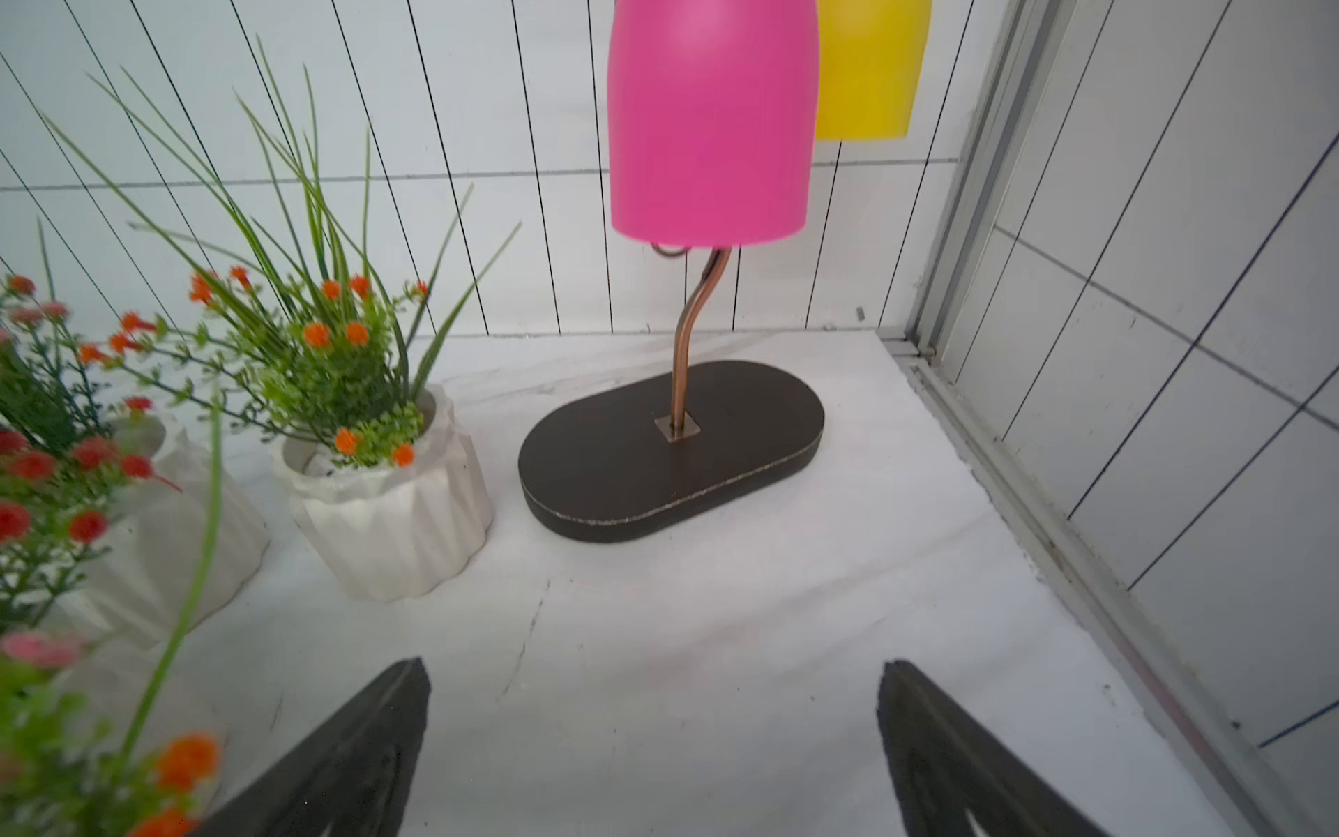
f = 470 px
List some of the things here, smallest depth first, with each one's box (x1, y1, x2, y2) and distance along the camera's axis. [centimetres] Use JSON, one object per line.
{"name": "pink lamp", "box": [519, 0, 824, 541], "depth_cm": 15.4}
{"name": "potted plant", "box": [52, 43, 520, 601], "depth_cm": 16.4}

